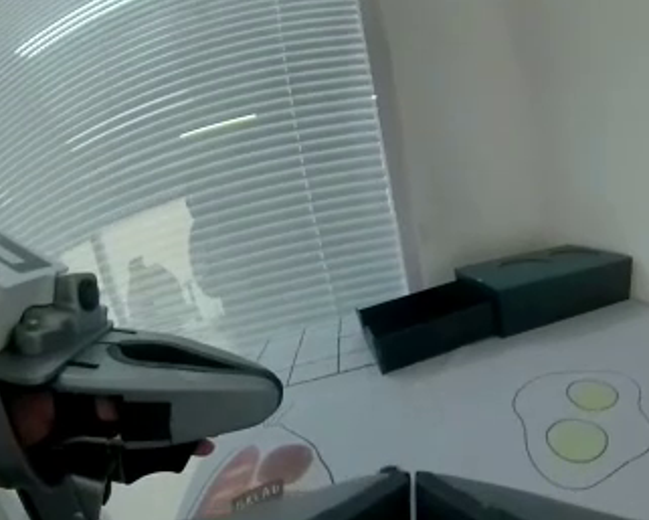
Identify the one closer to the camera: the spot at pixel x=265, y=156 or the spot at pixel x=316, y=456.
the spot at pixel x=316, y=456
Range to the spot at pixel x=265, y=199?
62.0 centimetres
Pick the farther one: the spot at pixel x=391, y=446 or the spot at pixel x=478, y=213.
the spot at pixel x=478, y=213
